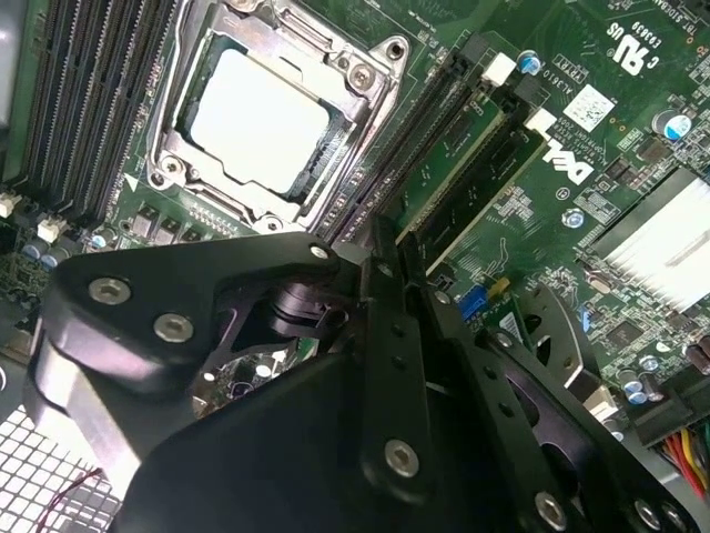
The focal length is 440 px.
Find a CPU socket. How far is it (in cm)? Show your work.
Location: (274, 102)
Endpoints: (168, 81), (367, 146)
Apparent span = √((367 − 168)² + (146 − 81)²) = 209 px
Physical span ≈ 7.7 cm
Depth = focal length × physical span / apparent span = 440 × 7.7 / 209 = 16.2 cm
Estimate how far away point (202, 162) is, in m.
0.17
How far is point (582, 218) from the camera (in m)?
0.17
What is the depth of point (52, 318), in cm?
7.0
